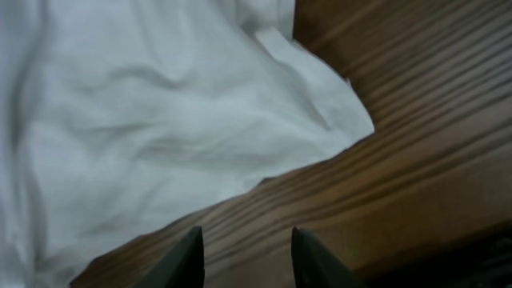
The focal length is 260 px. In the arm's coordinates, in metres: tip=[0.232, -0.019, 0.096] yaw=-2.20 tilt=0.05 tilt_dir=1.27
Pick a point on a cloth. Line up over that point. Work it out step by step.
Cloth: pixel (170, 103)
Where the gripper would land: (261, 124)
Offset right in the image ≈ -0.070 m
Offset up in the image ≈ 0.015 m
Image right, in the arm's axes = (cos(yaw), sin(yaw)) = (cos(-2.20), sin(-2.20)) = (-0.589, -0.808)
Image up, in the arm's axes = (-sin(yaw), cos(yaw)) = (0.808, -0.589)
Move = offset right · image right + offset up · image up = -0.070 · (-0.589, -0.808) + 0.015 · (0.808, -0.589) = (0.053, 0.048) m
New position = tip + move = (0.232, -0.019) + (0.053, 0.048) = (0.285, 0.029) m
Length of the move = √(0.053² + 0.048²) = 0.072 m
Lined up already (within 0.02 m)? 0.072 ≥ 0.02, so no
